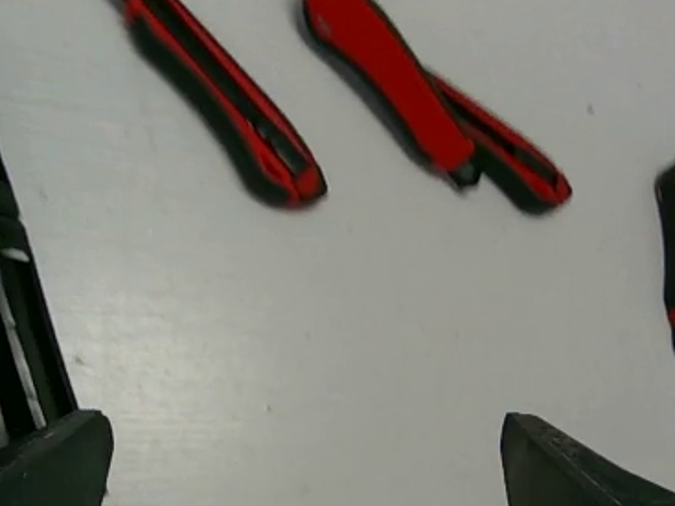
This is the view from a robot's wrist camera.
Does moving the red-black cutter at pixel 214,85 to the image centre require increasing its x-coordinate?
Yes
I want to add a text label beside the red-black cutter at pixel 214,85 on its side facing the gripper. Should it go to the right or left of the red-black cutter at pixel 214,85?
Right
